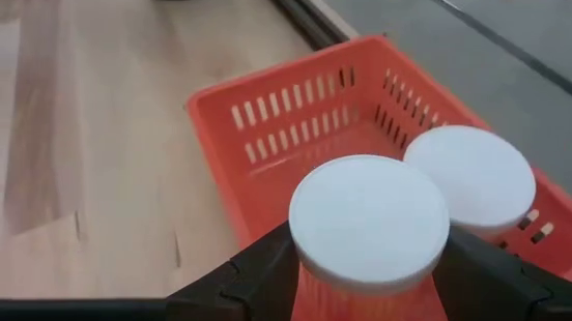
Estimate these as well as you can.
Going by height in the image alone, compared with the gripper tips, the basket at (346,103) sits higher.
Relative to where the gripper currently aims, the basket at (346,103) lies 0.002 meters left and 0.023 meters up.
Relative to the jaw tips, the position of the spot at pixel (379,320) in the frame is lower.
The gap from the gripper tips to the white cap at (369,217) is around 0.017 meters.
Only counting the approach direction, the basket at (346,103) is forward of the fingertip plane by 0.119 meters.
